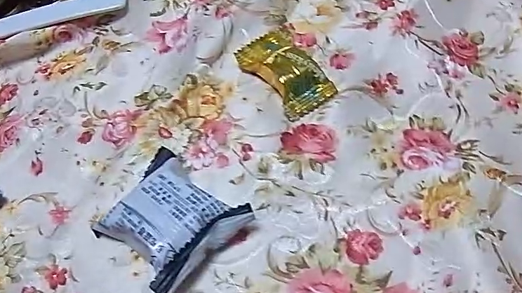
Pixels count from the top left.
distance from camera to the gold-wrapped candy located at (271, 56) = 25.5 cm
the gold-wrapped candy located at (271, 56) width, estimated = 2.3 cm
